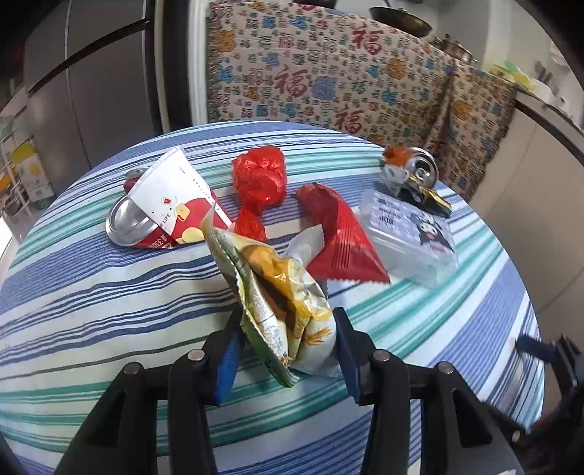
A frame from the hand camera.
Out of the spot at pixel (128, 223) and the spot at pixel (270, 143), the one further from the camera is the spot at pixel (270, 143).
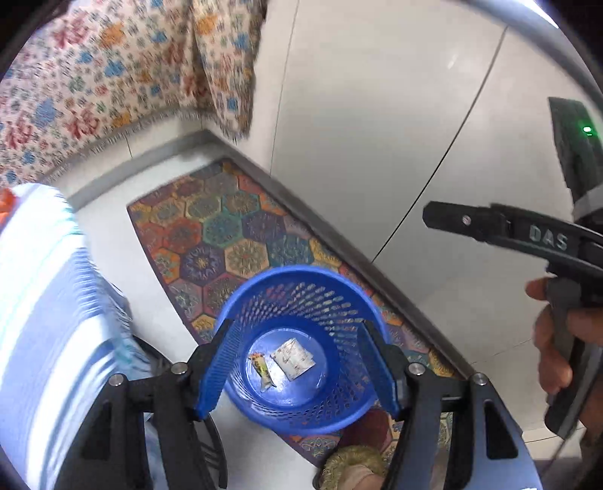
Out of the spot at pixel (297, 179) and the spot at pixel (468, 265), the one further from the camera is the spot at pixel (297, 179).
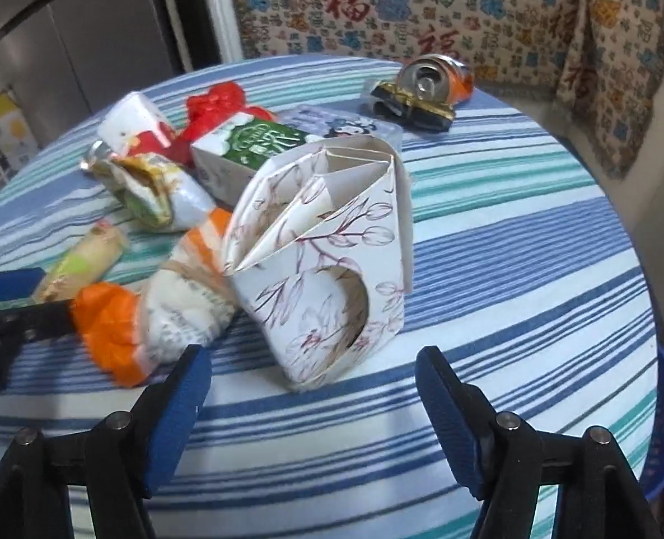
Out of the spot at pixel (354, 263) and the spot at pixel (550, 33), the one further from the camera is the spot at pixel (550, 33).
